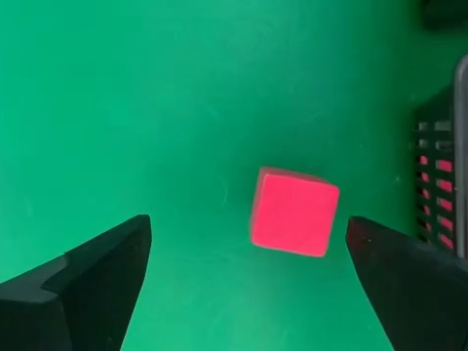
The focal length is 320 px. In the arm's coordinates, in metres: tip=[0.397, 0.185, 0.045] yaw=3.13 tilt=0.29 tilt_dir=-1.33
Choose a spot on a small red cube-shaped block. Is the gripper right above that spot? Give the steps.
Small red cube-shaped block: at (294, 212)
Spot straight below the gripper: (251, 225)
Gap right in the image ≈ 0.017 m
Gap up in the image ≈ 0.005 m
Image right, in the arm's axes = (cos(yaw), sin(yaw)) = (cos(3.13), sin(3.13)) = (-1.000, 0.012)
Image up, in the arm's axes = (-sin(yaw), cos(yaw)) = (-0.012, -1.000)
Move = gap right · image right + gap up · image up = 0.017 · (-1.000, 0.012) + 0.005 · (-0.012, -1.000) = (-0.017, -0.005) m
Goal = tip + move = (0.397, 0.185) + (-0.017, -0.005) = (0.380, 0.180) m
Distance to move = √((-0.017)² + (-0.005)²) = 0.018 m
Lined up (within 0.02 m)? 0.018 < 0.02, so yes
